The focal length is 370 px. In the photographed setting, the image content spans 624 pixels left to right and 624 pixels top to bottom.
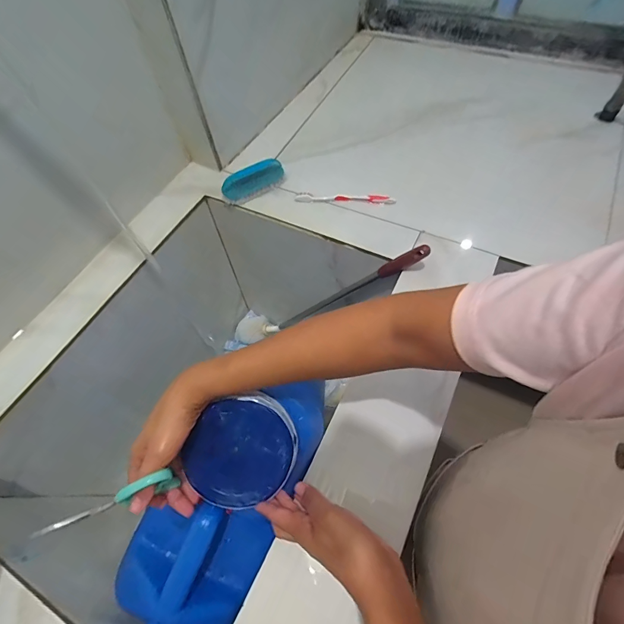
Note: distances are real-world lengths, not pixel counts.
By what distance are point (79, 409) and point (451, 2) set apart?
1.16 metres

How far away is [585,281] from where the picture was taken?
20.7 cm

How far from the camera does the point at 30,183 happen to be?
0.52 meters

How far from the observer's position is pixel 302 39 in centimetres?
86.1

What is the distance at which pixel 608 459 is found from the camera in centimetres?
19.4

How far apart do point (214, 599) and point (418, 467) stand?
11.10 inches

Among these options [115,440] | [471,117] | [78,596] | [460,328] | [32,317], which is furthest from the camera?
[471,117]

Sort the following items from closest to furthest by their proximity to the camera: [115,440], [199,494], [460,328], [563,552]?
[563,552] → [460,328] → [199,494] → [115,440]

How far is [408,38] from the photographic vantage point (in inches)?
36.74

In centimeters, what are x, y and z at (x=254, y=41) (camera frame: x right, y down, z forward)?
(-12.6, -59.3, 80.2)

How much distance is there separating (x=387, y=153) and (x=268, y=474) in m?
0.73

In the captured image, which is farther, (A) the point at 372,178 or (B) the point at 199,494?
(A) the point at 372,178

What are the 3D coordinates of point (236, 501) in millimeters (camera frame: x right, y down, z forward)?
(-79, 200, 385)

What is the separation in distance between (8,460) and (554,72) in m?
1.36

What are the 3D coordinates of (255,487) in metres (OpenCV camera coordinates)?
(-0.059, 0.185, 0.386)

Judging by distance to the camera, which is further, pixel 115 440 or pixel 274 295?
pixel 274 295

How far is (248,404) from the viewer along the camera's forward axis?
0.38 m

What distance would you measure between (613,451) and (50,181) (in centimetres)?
68.9

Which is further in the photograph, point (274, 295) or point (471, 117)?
point (274, 295)

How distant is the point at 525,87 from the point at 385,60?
372mm

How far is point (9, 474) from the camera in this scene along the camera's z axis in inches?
21.48

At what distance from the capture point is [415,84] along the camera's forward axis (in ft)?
3.39

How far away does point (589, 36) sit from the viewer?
2.674 ft
